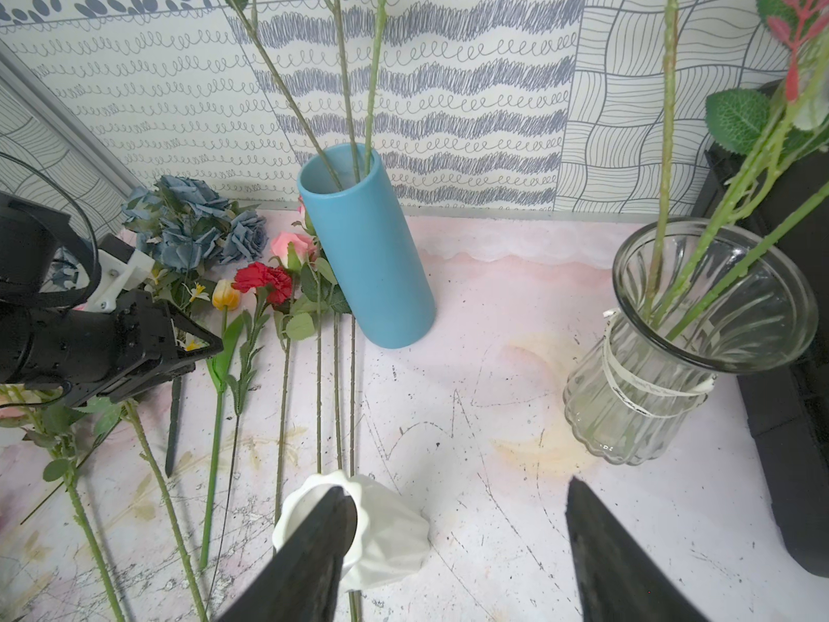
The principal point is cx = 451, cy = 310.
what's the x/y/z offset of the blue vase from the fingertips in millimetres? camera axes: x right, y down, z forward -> (-77, -116, 190)
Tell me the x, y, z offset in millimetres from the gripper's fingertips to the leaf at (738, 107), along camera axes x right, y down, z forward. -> (163, -156, 103)
